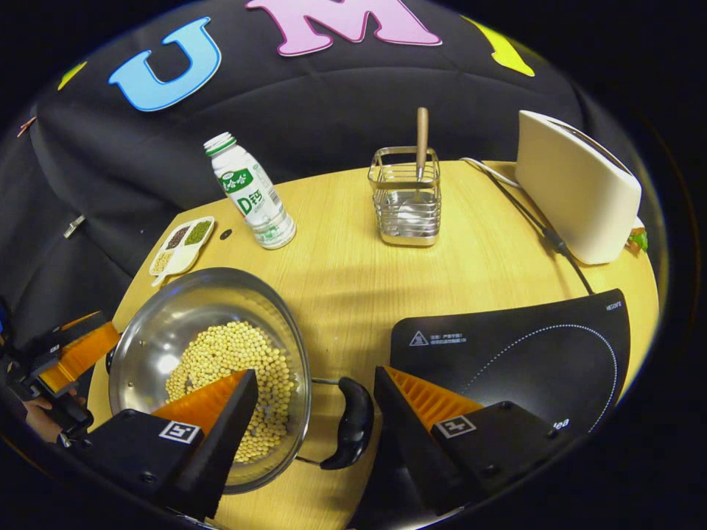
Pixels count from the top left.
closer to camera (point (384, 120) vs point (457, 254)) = Point (457, 254)
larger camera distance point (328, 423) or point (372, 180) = Point (372, 180)
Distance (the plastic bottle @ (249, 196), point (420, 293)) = 243 mm
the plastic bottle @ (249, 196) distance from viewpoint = 263 mm
